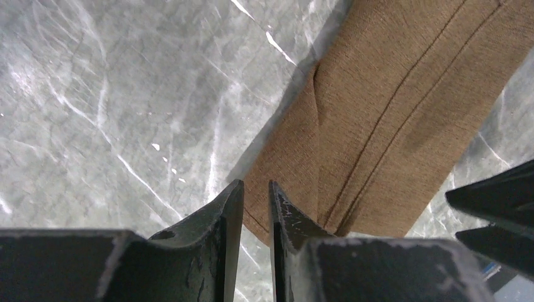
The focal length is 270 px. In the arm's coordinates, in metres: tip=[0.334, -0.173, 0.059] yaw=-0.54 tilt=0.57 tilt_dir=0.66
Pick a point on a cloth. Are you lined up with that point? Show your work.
Cloth: at (371, 135)
Where the gripper would land: (242, 152)
Gap right in the image ≈ 0.096 m
Gap up in the image ≈ 0.011 m
Image right, in the arm's axes = (cos(yaw), sin(yaw)) = (cos(-0.54), sin(-0.54)) = (0.858, -0.514)
Image up, in the arm's axes = (-sin(yaw), cos(yaw)) = (0.514, 0.858)
Move = gap right · image right + gap up · image up = 0.096 · (0.858, -0.514) + 0.011 · (0.514, 0.858) = (0.088, -0.040) m
Goal = tip + move = (0.334, -0.173) + (0.088, -0.040) = (0.422, -0.213) m
Distance to move = √(0.088² + (-0.040)²) = 0.097 m
Lined up (within 0.02 m)? 0.097 ≥ 0.02, so no
